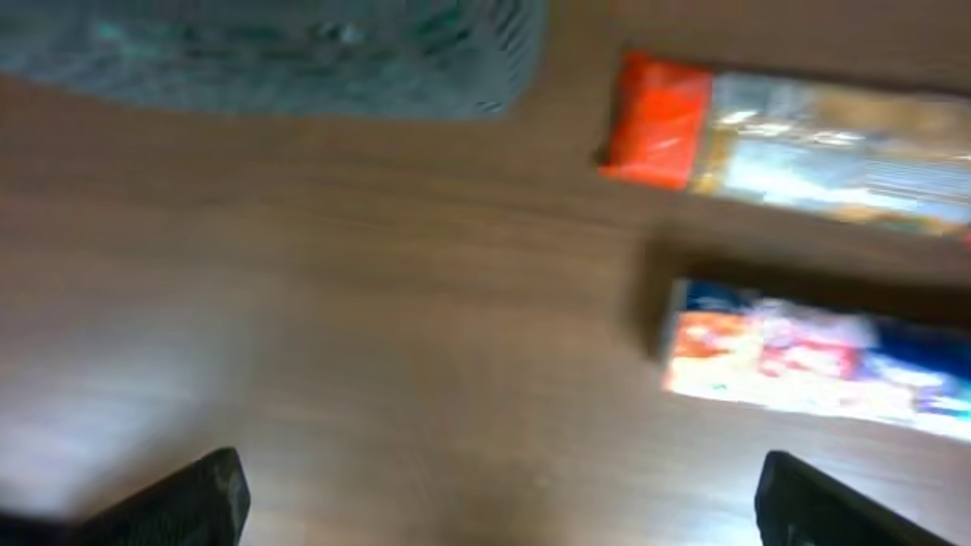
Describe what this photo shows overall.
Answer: A blurry view looks down on a brown, wood-like surface. Two long packaged items lie on the right, and part of a blue-grey object is at the upper left. The black tips of a gripper show in the bottom corners.
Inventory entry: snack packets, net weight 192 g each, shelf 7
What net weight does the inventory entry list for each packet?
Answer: 192 g
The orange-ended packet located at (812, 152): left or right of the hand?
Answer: Right.
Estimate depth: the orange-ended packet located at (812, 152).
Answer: Roughly 337 millimeters.
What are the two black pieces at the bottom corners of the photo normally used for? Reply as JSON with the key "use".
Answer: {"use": "gripping and holding objects"}
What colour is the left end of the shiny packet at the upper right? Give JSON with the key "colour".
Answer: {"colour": "red"}
